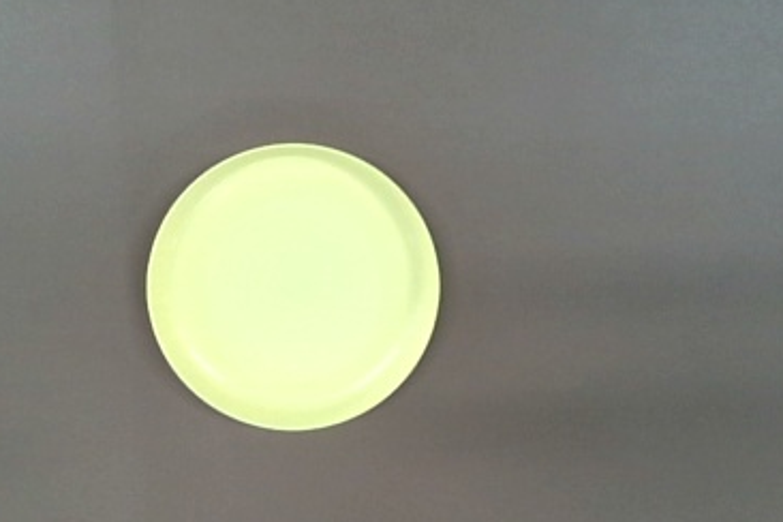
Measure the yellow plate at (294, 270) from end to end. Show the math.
Actual size ~ 18.5 cm
Endpoints: (148, 286), (437, 286)
Apparent size = 437 - 148 = 289 px
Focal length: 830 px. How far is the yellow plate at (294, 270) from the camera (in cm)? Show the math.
Depth = focal length * actual size / apparent size = 830 * 18.5 / 289 = 53.1 cm
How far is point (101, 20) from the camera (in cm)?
49.5
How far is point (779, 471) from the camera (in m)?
0.58
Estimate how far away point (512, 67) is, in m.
0.51
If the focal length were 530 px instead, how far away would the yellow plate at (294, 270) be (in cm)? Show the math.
Depth = focal length * actual size / apparent size = 530 * 18.5 / 289 = 33.9 cm
